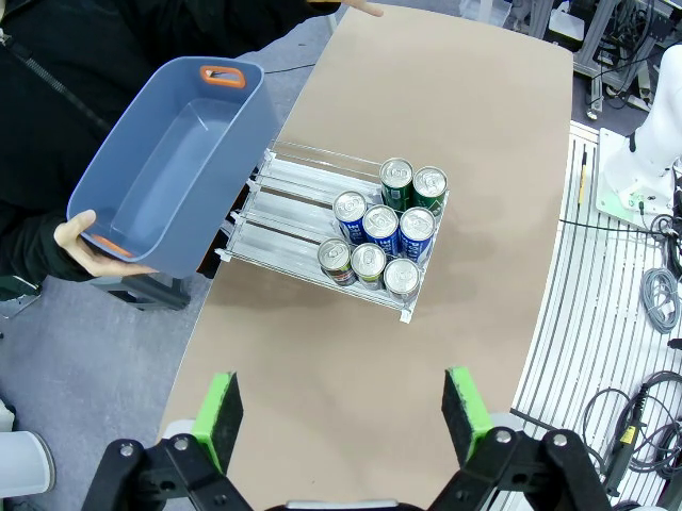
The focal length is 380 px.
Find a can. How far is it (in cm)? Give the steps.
Location: (335, 250)
Opposite edges: (320, 266), (350, 259)
Apparent size = sqrt((350 - 320)^2 + (266 - 259)^2) = 31 px
Actual size: about 4.4 cm
Depth = focal length * actual size / apparent size = 380 * 4.4 / 31 = 53.9 cm
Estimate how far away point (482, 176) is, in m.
0.693
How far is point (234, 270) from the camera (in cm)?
71.9
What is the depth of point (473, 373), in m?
0.606
